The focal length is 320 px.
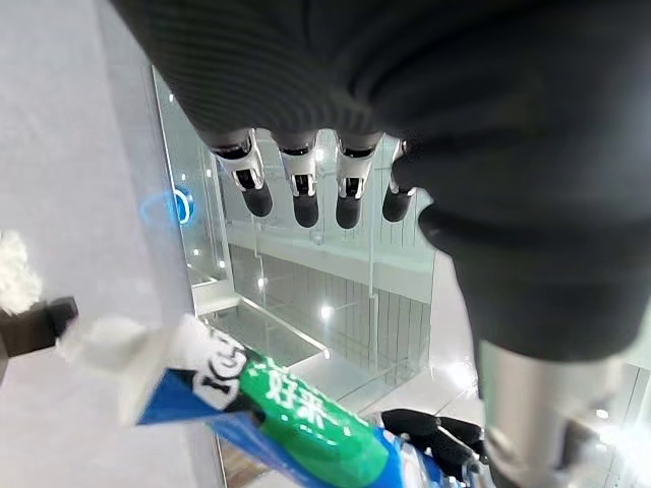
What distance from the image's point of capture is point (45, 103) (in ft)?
1.09

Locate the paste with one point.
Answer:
(276, 408)

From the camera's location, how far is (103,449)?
0.44 m

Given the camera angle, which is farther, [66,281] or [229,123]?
[66,281]

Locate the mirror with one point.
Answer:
(296, 306)

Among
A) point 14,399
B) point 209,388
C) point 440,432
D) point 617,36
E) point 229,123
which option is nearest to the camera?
point 617,36

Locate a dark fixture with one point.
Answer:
(31, 325)

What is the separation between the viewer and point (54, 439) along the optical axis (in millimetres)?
394

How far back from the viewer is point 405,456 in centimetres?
15.6

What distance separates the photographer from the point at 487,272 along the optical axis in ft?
0.20

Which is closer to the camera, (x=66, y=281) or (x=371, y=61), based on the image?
(x=371, y=61)

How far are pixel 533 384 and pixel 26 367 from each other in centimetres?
49.7

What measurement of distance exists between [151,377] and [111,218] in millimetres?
367

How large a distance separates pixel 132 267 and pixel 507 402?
1.506ft

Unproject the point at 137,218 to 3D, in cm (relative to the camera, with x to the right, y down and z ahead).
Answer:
(-24.7, -5.9, 41.2)

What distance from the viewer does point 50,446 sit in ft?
1.29

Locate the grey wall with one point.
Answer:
(71,153)

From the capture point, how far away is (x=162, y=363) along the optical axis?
10.7 centimetres

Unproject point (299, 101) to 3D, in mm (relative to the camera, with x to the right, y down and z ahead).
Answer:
(-6, -33, 64)

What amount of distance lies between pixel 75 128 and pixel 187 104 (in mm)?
386

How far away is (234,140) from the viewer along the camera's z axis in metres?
0.10
